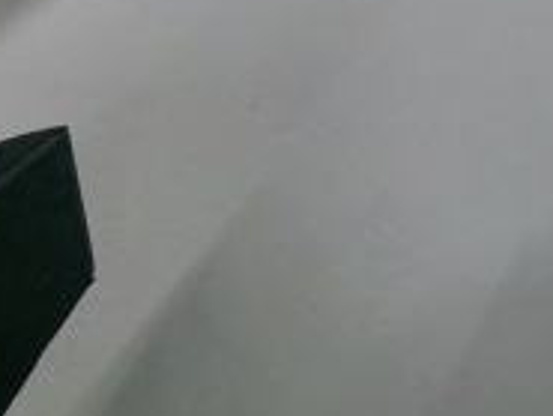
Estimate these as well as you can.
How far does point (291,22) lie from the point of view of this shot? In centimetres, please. 13.9 centimetres
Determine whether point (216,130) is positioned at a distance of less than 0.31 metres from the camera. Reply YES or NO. YES
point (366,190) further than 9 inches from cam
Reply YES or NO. NO
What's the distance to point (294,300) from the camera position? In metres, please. 0.115 metres
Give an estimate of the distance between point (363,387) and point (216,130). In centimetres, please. 5.7 centimetres
